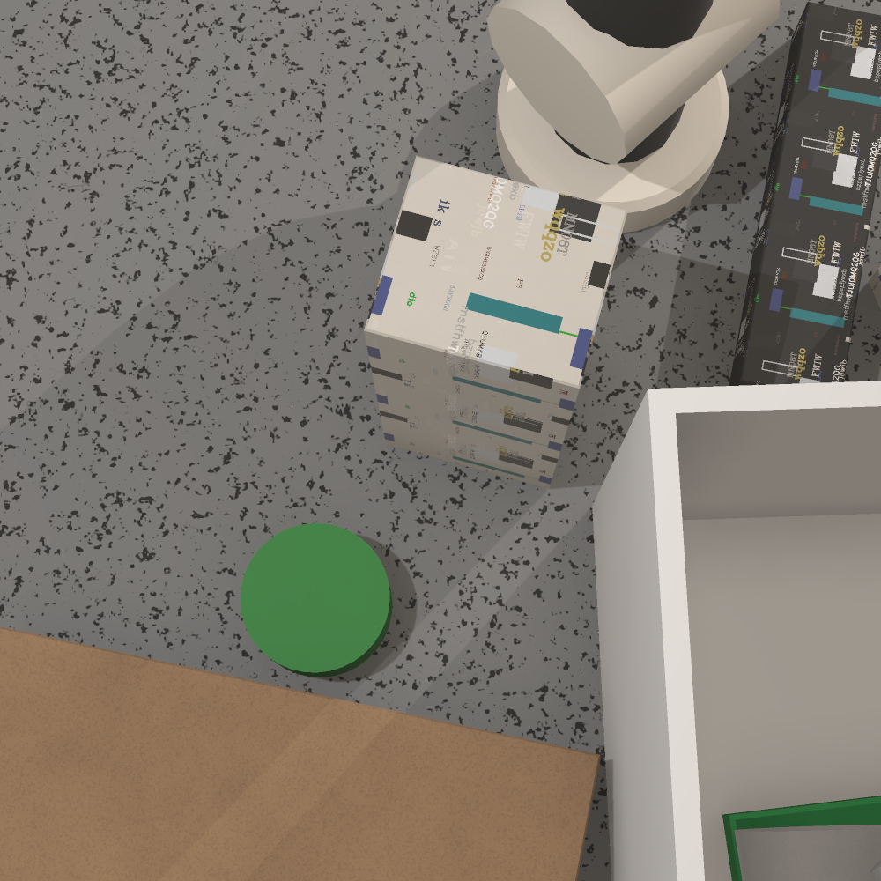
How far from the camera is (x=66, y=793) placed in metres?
0.677

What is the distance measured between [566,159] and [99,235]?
0.216 meters

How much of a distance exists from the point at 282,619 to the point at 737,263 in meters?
0.262

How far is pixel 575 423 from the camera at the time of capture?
75.7 cm

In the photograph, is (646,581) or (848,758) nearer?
(646,581)

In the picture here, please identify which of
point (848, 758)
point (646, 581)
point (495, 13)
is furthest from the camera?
point (848, 758)

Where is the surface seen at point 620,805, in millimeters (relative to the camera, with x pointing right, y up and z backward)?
(71, -144, -666)

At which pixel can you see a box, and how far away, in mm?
(487, 318), 570 mm

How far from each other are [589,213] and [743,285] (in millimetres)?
211

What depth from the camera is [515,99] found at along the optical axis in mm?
751

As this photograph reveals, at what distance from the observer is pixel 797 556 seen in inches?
29.14

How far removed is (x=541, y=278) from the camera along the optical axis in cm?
57.3

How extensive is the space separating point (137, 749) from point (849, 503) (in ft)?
1.024

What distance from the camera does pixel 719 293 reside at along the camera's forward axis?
768mm

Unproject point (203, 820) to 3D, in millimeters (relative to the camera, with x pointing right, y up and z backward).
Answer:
(-94, -152, -675)

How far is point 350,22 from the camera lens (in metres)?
0.797

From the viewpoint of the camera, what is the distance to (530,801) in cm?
67.5

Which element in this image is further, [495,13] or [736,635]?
[736,635]
